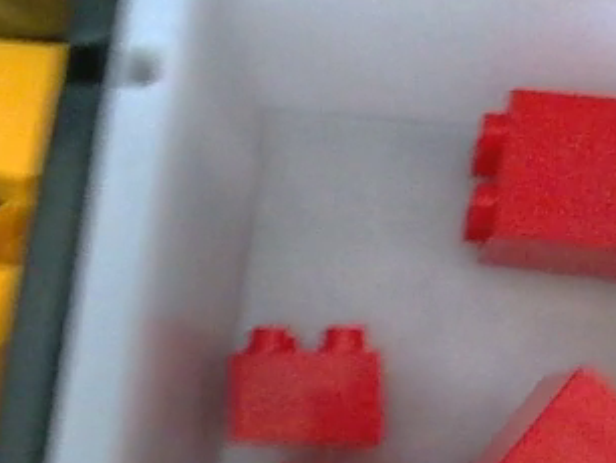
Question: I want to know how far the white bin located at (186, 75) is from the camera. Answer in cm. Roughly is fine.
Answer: 13 cm

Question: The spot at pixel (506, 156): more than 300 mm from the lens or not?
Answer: nope

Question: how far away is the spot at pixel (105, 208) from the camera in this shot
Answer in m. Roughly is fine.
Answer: 0.12 m

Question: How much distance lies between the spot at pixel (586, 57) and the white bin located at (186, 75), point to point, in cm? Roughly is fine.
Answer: 8 cm

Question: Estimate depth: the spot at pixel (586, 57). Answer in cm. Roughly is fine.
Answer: 15 cm

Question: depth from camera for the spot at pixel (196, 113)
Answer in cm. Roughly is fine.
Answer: 14 cm

